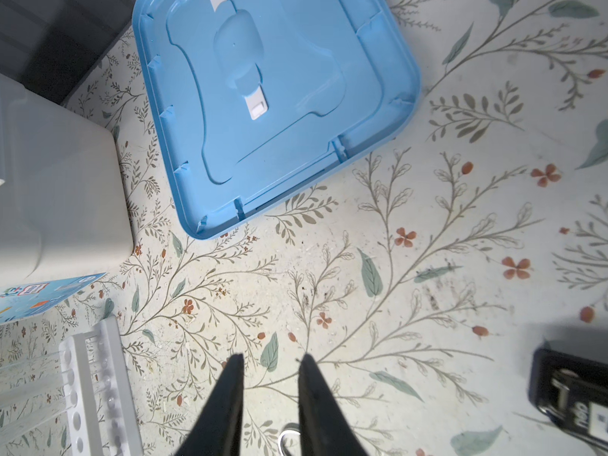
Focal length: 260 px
Query: From the camera, how far is the blue lid @ column 275, row 99?
Result: In camera coordinates, the blue lid @ column 275, row 99 has a depth of 236 mm.
Query: Between the blue lid @ column 275, row 99 and pixel column 491, row 67, how far is it?
Result: The direct distance between pixel column 491, row 67 and the blue lid @ column 275, row 99 works out to 159 mm.
Query: What's the as-the-crow-flies distance from pixel column 189, row 165 to pixel column 337, row 216?
Result: In the real scene, pixel column 189, row 165 and pixel column 337, row 216 are separated by 174 mm, point to point.
Query: Looking at this photo, what's the depth of pixel column 524, row 43?
Result: Pixel column 524, row 43 appears at a camera distance of 179 mm.
Query: Estimate how far from the lens pixel column 337, row 216 is.
Result: Pixel column 337, row 216 appears at a camera distance of 215 mm.
